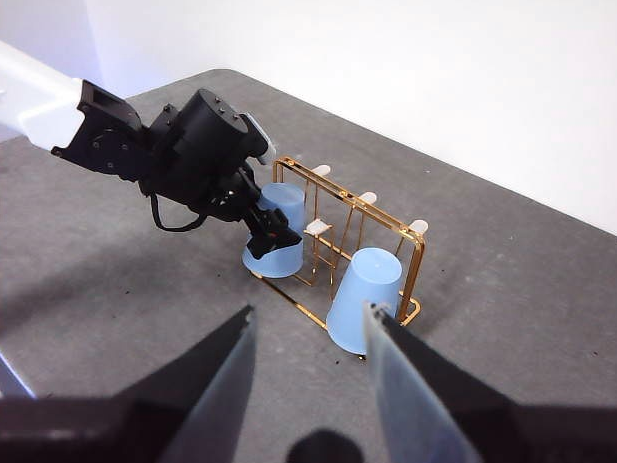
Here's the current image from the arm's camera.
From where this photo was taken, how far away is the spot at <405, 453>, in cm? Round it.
Looks like 10cm.
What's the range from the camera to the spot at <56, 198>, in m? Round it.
About 0.74m.
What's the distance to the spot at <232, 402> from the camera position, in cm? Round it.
Roughly 10cm.
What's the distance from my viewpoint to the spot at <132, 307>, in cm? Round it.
It's roughly 60cm from the lens.
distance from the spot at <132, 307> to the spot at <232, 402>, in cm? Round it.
I get 54cm.
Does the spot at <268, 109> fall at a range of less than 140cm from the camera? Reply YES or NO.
YES
